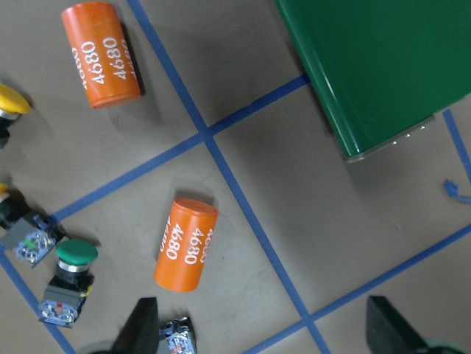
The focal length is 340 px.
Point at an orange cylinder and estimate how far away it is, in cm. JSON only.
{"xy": [100, 51], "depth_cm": 28.1}
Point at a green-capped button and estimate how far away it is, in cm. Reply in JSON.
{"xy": [76, 252], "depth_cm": 32.1}
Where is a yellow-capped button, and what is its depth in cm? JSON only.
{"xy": [13, 102], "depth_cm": 29.5}
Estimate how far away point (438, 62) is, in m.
0.282
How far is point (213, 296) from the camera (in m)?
0.373
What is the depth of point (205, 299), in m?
0.373
